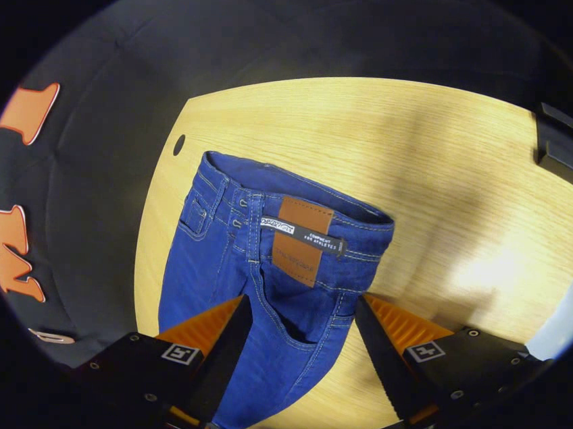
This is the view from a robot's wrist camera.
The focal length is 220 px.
Operator: If I'm looking through this camera, how far away is the jeans seen at <223, 266>? Answer in inches. A rough figure will do.
Robot: 9 inches
Operator: The spot at <185, 219> is how far from the camera? Answer in inches. A rough figure will do.
Robot: 12 inches
Operator: Looking at this photo, is the spot at <423, 133> or the spot at <469, 242> farther from where the picture was taken?
Robot: the spot at <423, 133>
